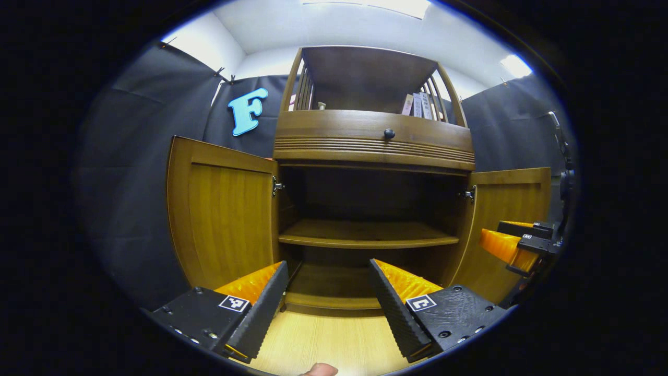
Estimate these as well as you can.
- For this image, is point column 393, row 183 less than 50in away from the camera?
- Yes.
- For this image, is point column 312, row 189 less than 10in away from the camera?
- No.
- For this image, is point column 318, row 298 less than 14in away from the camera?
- No.
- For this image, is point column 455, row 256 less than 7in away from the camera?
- No.
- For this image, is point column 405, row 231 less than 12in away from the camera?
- No.
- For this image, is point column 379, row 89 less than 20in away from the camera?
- No.
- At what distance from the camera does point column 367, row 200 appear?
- 27.9in.
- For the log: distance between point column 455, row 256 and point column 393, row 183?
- 17.4in.
